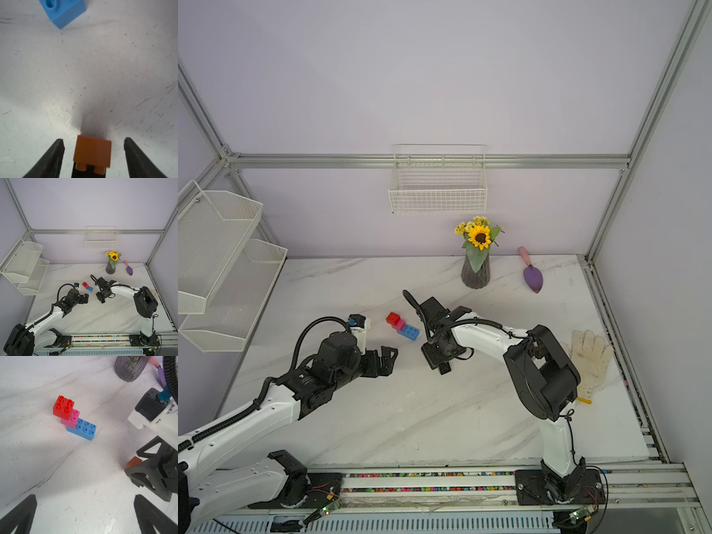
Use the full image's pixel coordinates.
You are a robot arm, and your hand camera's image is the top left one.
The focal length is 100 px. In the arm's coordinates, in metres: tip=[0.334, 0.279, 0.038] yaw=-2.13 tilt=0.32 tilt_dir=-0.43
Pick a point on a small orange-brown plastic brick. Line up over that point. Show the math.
Small orange-brown plastic brick: at (92, 151)
Where the gripper would land: (93, 144)
Offset right in the picture ≈ -0.001 m
Offset up in the picture ≈ -0.003 m
Picture right, in the arm's axes = (cos(yaw), sin(yaw)) = (cos(-2.13), sin(-2.13)) = (-0.531, -0.848)
Picture up, in the arm's axes = (-sin(yaw), cos(yaw)) = (0.848, -0.531)
Move = offset right × picture right + offset up × picture up = -0.001 × (-0.531, -0.848) + (-0.003) × (0.848, -0.531) = (-0.002, 0.002) m
Goal = tip + move = (0.334, 0.279) + (-0.002, 0.002) = (0.332, 0.281) m
Length of the move = √((-0.002)² + 0.002²) = 0.003 m
Lined up before moving (within 0.02 m)? 0.003 < 0.02, so yes
